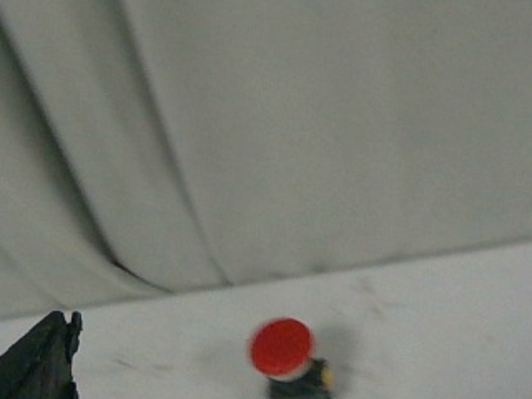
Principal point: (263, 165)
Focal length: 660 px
With axes x forward, y right, z down, give the vector in centimeters that goes from the camera to the red-capped button.
=> 37.0, 1.1, 10.0
